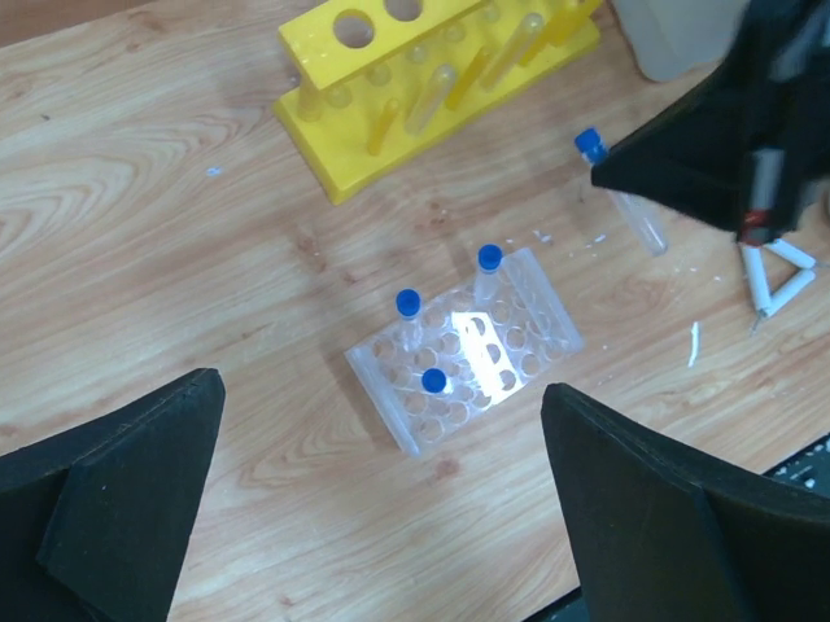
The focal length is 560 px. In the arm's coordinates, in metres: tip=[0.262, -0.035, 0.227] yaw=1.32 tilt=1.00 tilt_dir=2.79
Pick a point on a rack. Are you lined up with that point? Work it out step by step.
Rack: pixel (467, 347)
Spot straight below the gripper: (328, 384)
Gap right in the image ≈ 0.087 m
Gap up in the image ≈ 0.025 m
Image right, in the arm's axes = (cos(yaw), sin(yaw)) = (cos(1.32), sin(1.32)) = (0.248, 0.969)
Image up, in the arm's axes = (-sin(yaw), cos(yaw)) = (-0.969, 0.248)
Move = gap right · image right + gap up · image up = 0.087 · (0.248, 0.969) + 0.025 · (-0.969, 0.248) = (-0.003, 0.091) m
Target = tip + move = (0.262, -0.035) + (-0.003, 0.091) = (0.259, 0.056) m
Distance to move = √((-0.003)² + 0.091²) = 0.091 m
Lined up (within 0.02 m)? 0.091 ≥ 0.02, so no
